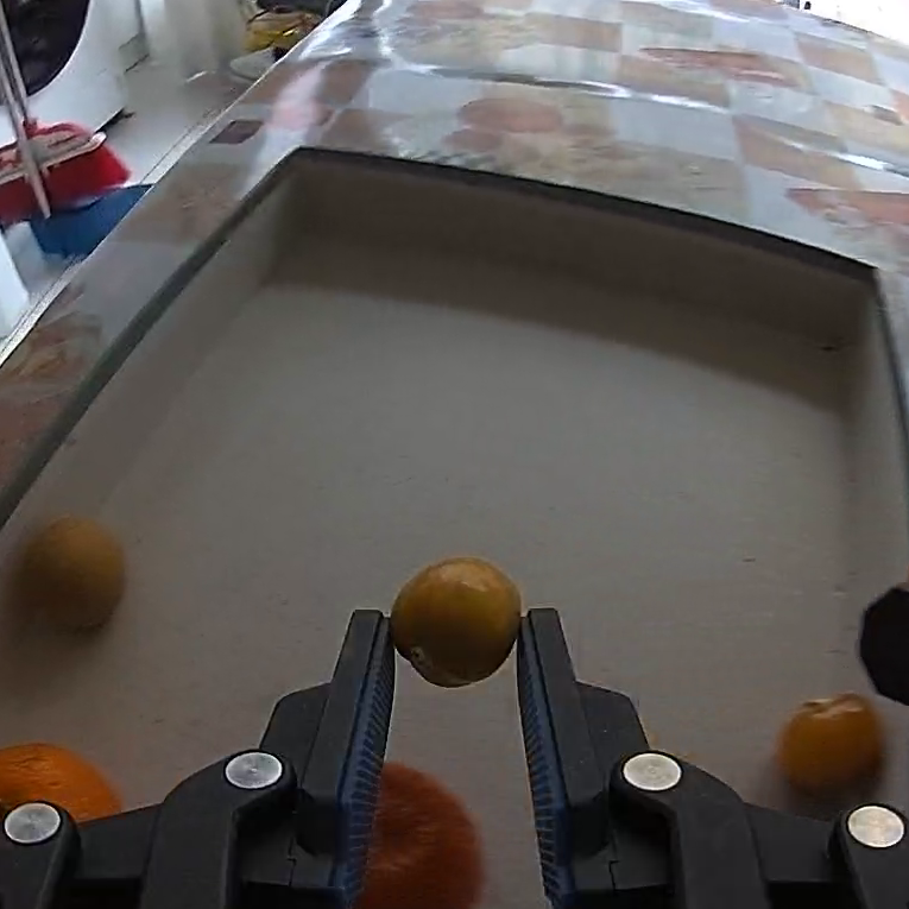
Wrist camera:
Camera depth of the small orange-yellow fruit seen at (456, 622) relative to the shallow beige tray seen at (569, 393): closer.
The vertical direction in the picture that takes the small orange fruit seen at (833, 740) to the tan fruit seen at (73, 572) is up.
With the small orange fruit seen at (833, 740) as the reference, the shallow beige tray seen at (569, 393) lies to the left in the picture.
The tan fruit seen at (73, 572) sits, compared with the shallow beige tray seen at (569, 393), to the left in the photo.
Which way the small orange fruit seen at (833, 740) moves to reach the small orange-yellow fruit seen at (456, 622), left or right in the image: left.
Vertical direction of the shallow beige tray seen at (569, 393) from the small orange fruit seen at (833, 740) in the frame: up
